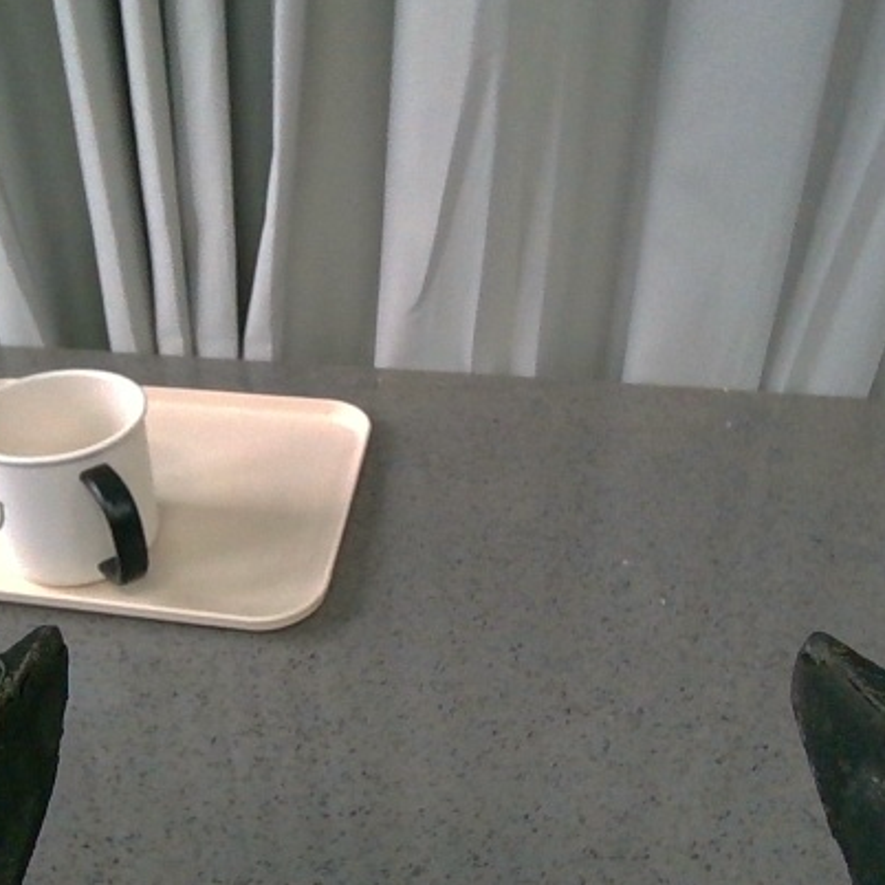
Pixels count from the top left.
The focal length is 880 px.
What's the approach distance from the fingertips to the mug?
295 mm

Can you see if the mug is left of the fingertips?
yes

